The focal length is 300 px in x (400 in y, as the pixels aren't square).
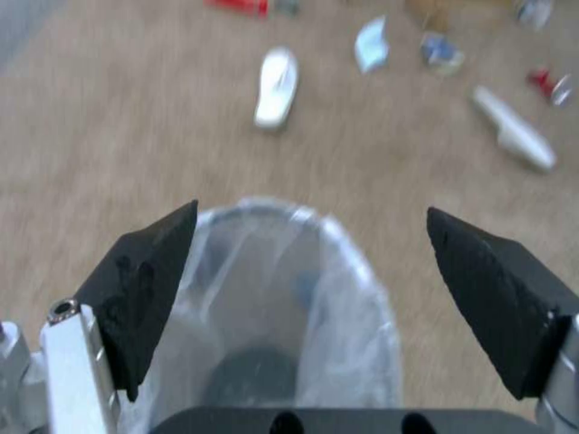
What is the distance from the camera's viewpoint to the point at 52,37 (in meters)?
0.857

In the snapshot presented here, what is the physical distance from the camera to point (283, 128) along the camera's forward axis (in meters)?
0.750

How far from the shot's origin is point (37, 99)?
73.9cm

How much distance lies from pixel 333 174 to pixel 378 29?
0.455 m

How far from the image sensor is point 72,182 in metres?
0.635

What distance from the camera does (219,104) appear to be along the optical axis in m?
0.773

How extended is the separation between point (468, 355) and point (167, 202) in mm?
629

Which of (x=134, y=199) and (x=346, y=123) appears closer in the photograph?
(x=134, y=199)

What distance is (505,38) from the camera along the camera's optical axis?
102.0 cm

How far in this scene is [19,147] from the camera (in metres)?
0.669

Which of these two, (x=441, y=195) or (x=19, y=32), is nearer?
(x=441, y=195)

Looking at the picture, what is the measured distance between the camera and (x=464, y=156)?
74.9cm

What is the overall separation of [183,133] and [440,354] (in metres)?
0.660

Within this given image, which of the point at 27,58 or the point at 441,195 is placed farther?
the point at 27,58

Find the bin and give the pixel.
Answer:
(271, 314)

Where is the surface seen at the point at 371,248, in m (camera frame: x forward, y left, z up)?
(0.610, -0.171, -0.046)

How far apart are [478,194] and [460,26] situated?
1.970 ft

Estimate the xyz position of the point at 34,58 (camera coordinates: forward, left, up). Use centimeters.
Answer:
(80.9, 71.0, 33.7)
